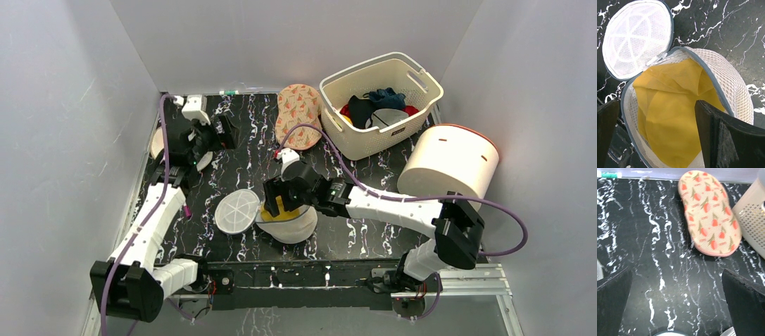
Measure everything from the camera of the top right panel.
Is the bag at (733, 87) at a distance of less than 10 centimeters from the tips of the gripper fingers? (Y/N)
Y
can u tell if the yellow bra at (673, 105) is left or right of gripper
Right, as far as I can tell.
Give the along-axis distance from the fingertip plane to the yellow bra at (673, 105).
15 millimeters ahead.
